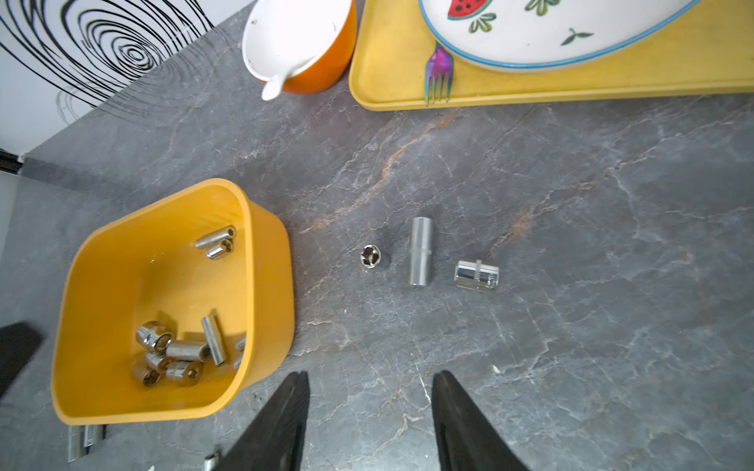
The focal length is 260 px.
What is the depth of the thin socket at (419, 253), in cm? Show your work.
True span ≈ 4.7 cm
Edge pixels: (418, 285), (422, 217)
Span in pixels = √((422 - 418)² + (285 - 217)²) = 68 px
Distance = focal length × true span / span in pixels = 260 × 4.7 / 68 = 18.0 cm
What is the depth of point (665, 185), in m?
0.16
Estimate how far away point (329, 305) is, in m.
0.23
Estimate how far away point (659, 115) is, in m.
0.17
